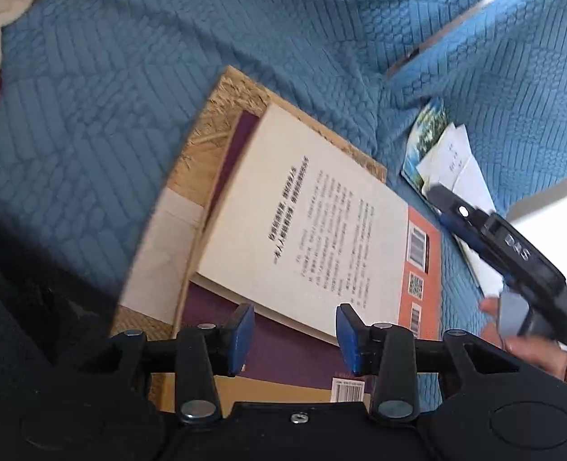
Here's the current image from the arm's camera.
does the orange strip at (424, 270) sit closer to the lens than the blue quilted cover at (129, 94) does -> nope
depth of the spot at (43, 103)
In inches, please. -> Depth: 6.8 in.
Say the depth of the spot at (139, 232). In inches, please. -> Estimated at 7.6 in.
What distance is there between the blue quilted cover at (129, 94) and the orange strip at (424, 270) in inches? -> About 11.0 in.
